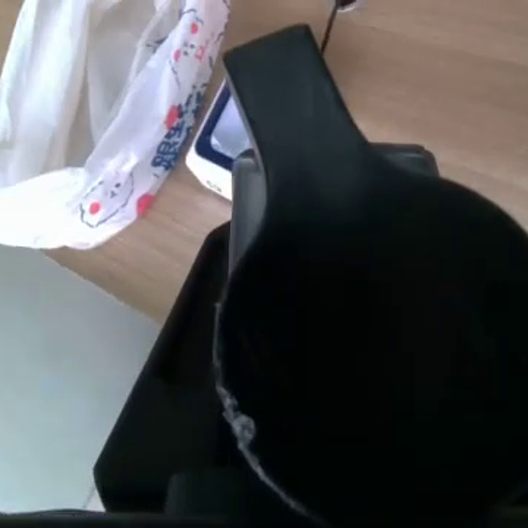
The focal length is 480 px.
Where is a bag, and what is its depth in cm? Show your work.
Location: (109, 60)
Edges: (1, 80), (180, 145)
Apparent size = sqrt((180 - 1)**2 + (145 - 80)**2) = 190 px
Physical size ~ 20.6 cm
Depth = focal length * physical size / apparent size = 480 * 20.6 / 190 = 52.0 cm
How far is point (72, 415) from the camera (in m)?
1.31
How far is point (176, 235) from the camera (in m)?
0.49
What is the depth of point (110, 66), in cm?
55.4
